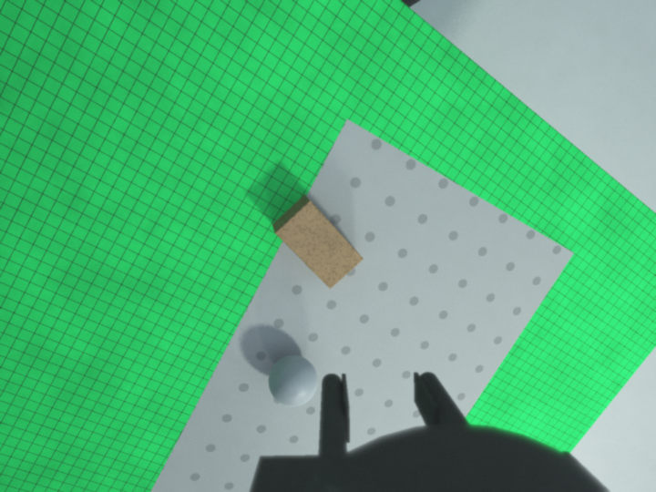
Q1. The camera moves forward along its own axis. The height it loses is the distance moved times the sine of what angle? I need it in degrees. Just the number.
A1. 70

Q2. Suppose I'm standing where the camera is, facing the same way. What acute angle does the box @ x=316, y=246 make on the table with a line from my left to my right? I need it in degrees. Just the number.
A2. 49

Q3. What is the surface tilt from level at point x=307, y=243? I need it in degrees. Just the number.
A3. 0

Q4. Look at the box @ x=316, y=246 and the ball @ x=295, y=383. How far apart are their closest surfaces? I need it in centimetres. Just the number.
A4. 9

